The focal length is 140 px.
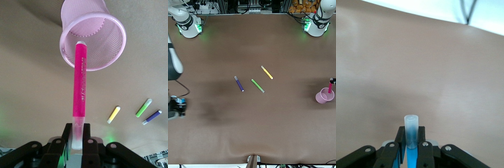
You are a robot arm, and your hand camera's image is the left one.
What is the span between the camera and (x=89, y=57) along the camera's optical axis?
0.760 ft

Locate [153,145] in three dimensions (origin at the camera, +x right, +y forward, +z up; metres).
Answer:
(0.604, 1.155, -0.531)

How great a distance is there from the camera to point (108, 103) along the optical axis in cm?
49.8

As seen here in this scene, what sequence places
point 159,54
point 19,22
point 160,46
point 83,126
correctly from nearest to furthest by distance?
point 83,126 → point 19,22 → point 160,46 → point 159,54

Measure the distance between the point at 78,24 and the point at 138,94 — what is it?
1.090ft

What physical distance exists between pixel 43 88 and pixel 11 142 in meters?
0.455

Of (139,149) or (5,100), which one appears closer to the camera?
(5,100)

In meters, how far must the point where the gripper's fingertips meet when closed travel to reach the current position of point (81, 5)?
0.164

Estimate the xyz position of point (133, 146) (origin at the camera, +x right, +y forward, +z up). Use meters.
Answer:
(0.403, 1.086, -0.509)

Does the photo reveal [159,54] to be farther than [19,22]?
Yes

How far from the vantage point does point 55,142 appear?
0.116 m

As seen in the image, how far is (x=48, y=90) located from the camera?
39.2 cm

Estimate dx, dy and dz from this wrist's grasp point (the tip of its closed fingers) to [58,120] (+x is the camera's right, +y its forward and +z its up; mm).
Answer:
(-94, 382, -82)

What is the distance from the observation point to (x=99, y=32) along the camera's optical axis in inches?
10.09

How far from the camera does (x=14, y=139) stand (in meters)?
0.637

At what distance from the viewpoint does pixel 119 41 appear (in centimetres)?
19.2

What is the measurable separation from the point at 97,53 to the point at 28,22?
13.4 centimetres

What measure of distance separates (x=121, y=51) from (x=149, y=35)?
0.148m

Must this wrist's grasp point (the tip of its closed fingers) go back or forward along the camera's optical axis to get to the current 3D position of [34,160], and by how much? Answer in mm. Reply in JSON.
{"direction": "back", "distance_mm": 57}

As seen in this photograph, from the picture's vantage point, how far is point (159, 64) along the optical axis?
1.212ft

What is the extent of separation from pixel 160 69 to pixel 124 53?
144mm

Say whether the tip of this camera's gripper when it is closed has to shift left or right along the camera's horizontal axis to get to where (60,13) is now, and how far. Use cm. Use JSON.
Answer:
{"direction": "left", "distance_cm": 3.3}

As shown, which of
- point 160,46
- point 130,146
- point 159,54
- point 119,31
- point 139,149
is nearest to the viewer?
point 119,31

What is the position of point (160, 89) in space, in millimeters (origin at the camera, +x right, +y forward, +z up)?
(268, 471, -20)

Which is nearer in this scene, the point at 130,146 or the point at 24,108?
the point at 24,108

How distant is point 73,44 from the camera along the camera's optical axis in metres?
0.244

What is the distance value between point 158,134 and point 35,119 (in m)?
0.838
